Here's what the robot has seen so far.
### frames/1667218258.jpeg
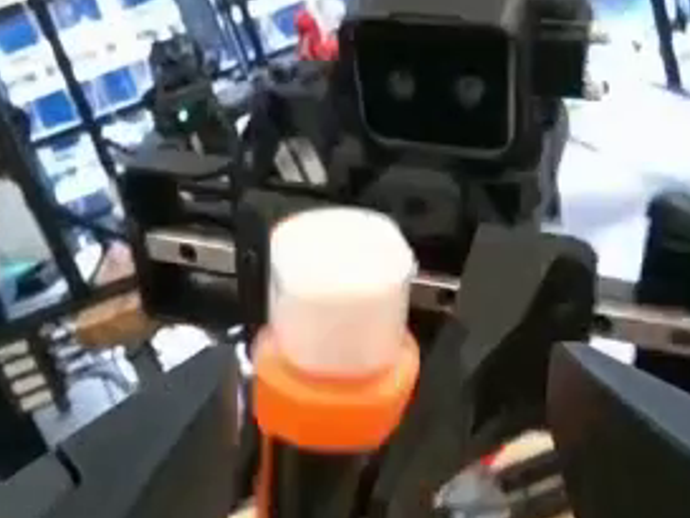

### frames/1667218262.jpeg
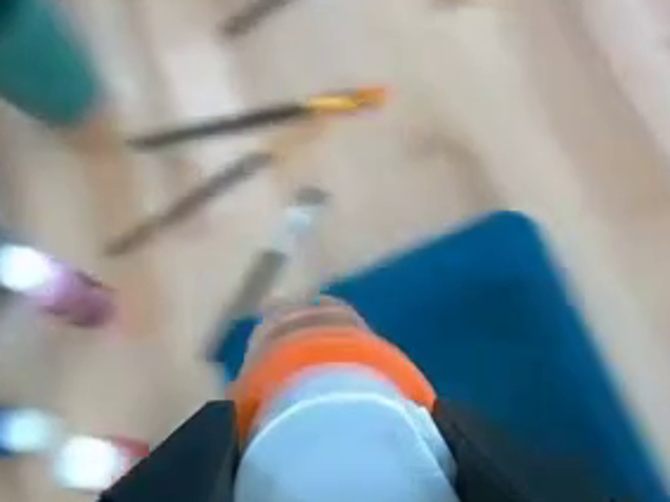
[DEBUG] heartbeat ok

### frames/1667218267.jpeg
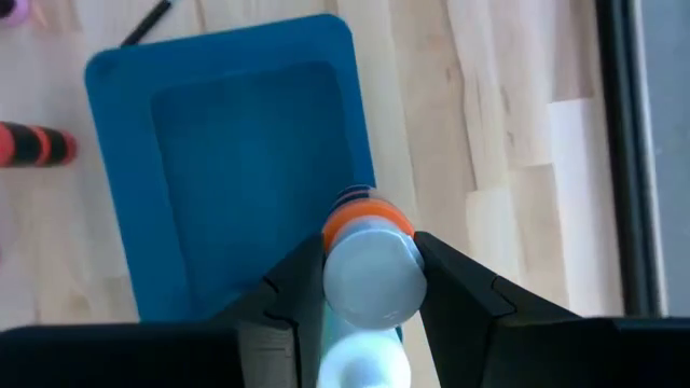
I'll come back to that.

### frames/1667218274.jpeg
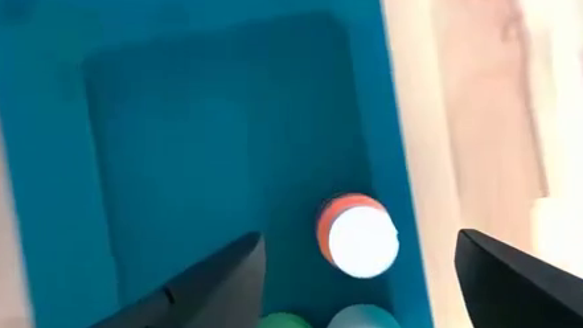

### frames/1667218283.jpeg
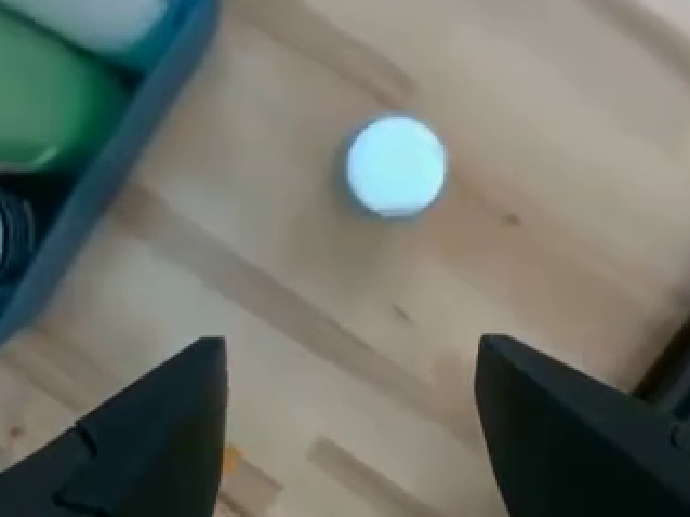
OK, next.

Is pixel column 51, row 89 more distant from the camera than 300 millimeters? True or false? False
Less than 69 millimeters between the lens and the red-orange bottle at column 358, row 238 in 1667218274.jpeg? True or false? False
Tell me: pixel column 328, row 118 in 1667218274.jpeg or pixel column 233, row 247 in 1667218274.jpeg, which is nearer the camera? Pixel column 233, row 247 in 1667218274.jpeg is the nearer one.
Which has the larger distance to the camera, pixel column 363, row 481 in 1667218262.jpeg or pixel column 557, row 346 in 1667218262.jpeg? That would be pixel column 557, row 346 in 1667218262.jpeg.
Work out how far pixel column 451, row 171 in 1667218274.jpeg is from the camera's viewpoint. 259 millimeters, roughly.
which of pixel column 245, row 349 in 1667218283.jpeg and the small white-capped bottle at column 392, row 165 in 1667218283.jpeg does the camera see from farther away That's pixel column 245, row 349 in 1667218283.jpeg.
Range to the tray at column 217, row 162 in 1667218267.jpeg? 307 millimeters from the camera.
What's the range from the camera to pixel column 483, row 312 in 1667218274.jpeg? I'd say 89 millimeters.
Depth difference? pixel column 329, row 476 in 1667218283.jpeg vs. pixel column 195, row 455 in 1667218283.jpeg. Just about 222 millimeters.
